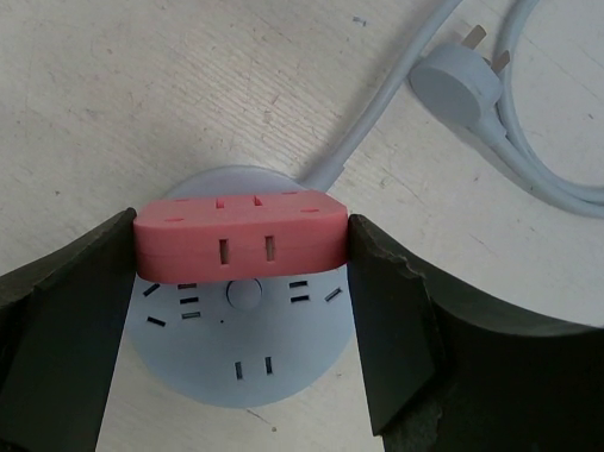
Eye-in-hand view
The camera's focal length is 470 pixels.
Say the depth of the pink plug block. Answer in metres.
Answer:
0.128 meters.
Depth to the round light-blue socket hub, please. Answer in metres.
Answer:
0.191 meters.
